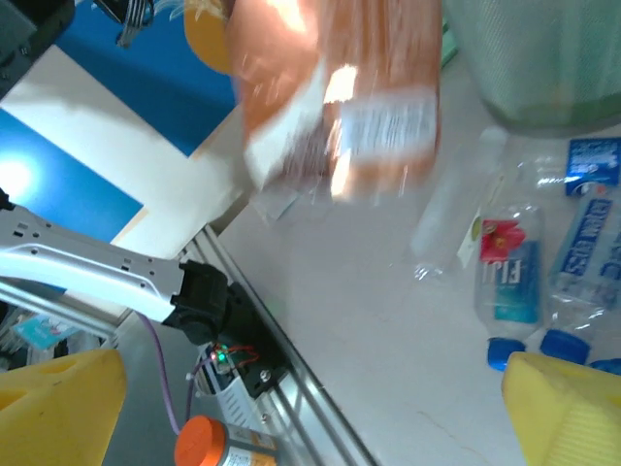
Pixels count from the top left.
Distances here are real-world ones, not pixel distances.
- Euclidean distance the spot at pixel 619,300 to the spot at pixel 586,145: 153 mm
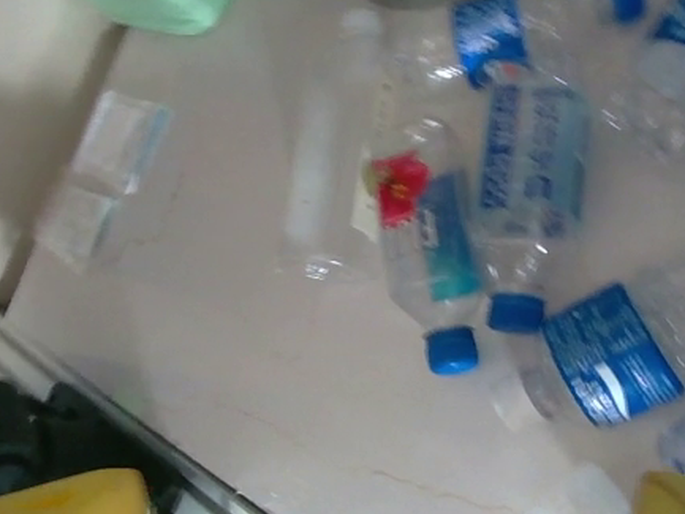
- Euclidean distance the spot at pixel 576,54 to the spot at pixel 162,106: 426 mm
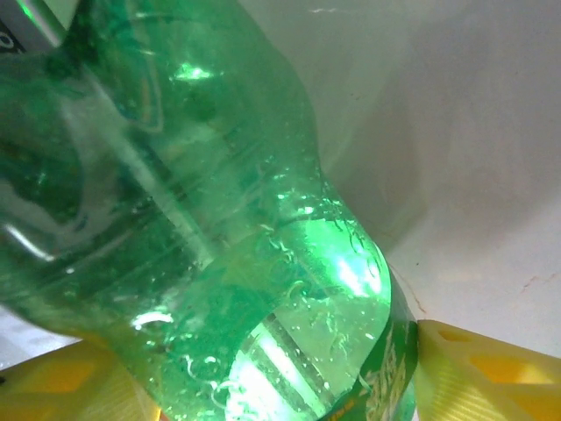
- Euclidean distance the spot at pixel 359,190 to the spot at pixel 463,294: 54 mm
